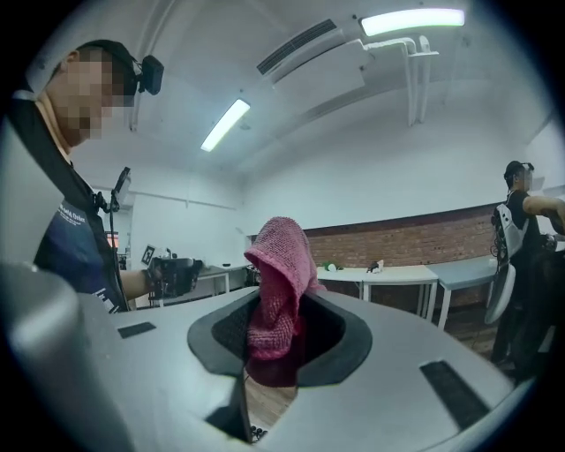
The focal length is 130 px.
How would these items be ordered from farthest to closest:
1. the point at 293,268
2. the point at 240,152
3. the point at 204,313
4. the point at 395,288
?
the point at 240,152, the point at 395,288, the point at 293,268, the point at 204,313

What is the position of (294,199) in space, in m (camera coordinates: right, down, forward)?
(0.270, -0.471, 2.617)

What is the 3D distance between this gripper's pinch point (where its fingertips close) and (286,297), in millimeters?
27

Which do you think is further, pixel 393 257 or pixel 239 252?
pixel 239 252

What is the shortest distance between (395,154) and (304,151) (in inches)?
65.90

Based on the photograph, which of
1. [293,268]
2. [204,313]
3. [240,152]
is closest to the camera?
[204,313]

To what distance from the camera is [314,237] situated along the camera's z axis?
243.7 cm

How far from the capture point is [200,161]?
2807mm

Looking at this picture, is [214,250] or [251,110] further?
[214,250]

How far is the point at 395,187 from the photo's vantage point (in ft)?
4.948

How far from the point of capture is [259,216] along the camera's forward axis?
3.229 meters

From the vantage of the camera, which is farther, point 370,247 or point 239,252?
point 239,252

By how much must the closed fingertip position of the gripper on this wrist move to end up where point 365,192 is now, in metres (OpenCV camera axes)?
(1.292, -0.516, 1.679)

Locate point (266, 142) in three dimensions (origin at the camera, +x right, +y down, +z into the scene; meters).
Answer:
(-0.302, -1.659, 2.470)

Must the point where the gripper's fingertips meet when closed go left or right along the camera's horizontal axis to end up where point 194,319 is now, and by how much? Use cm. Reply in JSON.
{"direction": "left", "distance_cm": 3.6}

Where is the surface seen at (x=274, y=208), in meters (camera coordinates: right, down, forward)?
(-0.153, -0.330, 2.955)

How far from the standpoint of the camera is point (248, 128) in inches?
69.08

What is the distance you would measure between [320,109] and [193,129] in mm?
2458

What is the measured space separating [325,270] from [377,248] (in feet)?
2.890

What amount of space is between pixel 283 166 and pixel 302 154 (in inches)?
19.85

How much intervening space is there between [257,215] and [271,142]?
172.8cm

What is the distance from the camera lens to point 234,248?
131.37 inches

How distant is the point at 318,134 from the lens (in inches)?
87.74

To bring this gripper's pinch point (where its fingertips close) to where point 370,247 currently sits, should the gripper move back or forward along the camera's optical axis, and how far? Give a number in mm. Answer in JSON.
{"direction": "forward", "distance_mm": 1701}

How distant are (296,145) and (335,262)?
2.445 metres

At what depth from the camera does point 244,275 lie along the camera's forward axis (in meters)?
3.110

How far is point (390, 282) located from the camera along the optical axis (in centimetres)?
114.3
